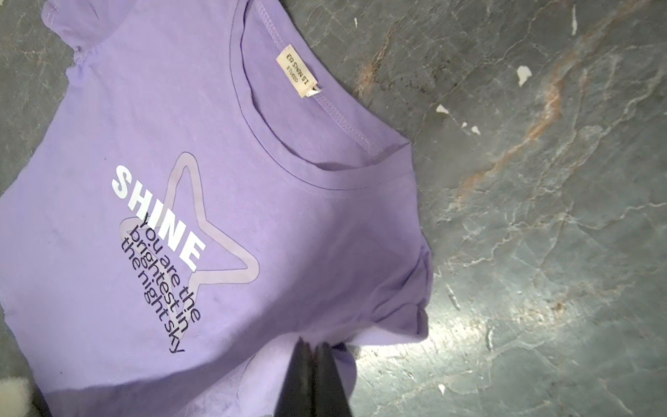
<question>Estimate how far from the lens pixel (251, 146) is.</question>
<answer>9.6 inches</answer>
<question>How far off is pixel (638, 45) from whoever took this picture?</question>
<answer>6.3 inches</answer>
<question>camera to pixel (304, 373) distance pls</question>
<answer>3.1 inches</answer>
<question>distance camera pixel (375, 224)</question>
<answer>8.5 inches</answer>
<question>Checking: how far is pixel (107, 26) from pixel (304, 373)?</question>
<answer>14.8 inches</answer>
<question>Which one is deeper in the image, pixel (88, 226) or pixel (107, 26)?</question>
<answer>Pixel (88, 226)</answer>
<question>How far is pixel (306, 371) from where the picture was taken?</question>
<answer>3.1 inches</answer>
